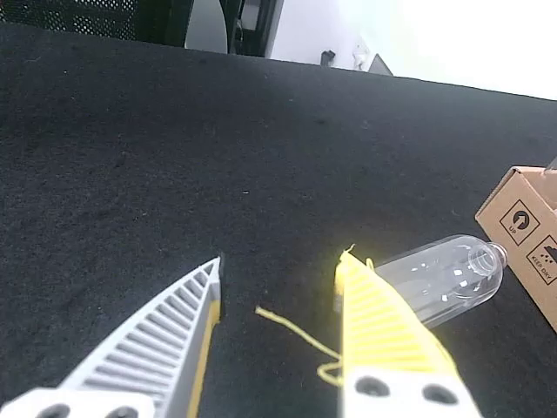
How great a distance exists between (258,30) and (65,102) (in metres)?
1.65

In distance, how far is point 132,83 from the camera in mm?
329

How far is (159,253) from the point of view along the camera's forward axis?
22.2cm

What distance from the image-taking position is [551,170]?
10.59 inches

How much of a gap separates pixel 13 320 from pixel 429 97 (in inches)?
16.75

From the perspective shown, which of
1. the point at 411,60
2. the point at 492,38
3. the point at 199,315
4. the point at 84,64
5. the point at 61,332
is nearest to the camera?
the point at 199,315

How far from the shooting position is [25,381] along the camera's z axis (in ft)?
0.54

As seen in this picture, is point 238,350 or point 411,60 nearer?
point 238,350

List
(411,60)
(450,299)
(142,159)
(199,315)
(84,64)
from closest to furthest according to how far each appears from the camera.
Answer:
(199,315) → (450,299) → (142,159) → (84,64) → (411,60)

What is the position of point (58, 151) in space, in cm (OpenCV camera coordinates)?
(-13.6, -3.4, 25.7)

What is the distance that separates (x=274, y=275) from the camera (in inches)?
9.04

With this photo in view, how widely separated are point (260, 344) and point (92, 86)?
24.0 centimetres

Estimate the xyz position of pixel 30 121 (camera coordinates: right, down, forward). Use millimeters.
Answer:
(-162, -57, 271)

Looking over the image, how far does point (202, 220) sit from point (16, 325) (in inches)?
4.24

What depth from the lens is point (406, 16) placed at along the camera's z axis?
1.24 m

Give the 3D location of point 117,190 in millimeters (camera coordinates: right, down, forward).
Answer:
(-93, -9, 246)

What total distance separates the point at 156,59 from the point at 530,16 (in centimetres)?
82.4

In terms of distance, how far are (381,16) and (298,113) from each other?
123.0cm

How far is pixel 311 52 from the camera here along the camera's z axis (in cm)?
177.6

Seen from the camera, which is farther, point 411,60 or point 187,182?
point 411,60

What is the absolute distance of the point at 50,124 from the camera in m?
0.27

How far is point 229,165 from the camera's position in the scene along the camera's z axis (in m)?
0.29
